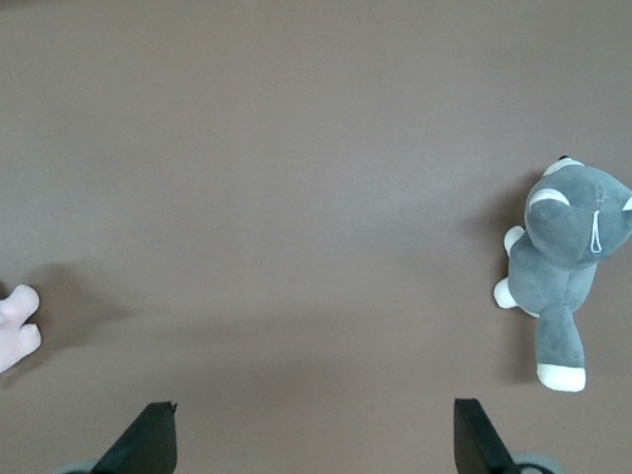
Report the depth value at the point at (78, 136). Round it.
Roughly 68 cm.
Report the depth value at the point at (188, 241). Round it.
Roughly 66 cm.
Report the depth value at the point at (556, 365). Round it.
Roughly 52 cm.
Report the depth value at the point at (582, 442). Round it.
Roughly 62 cm.
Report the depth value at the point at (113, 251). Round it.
Roughly 67 cm.
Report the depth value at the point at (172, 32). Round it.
Roughly 67 cm.
